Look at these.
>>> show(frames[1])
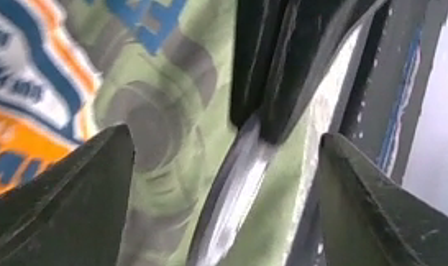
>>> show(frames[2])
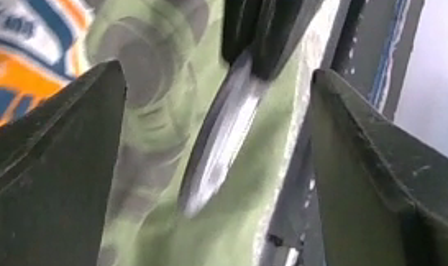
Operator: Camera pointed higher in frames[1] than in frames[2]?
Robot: yes
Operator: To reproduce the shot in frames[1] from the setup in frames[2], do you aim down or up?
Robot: up
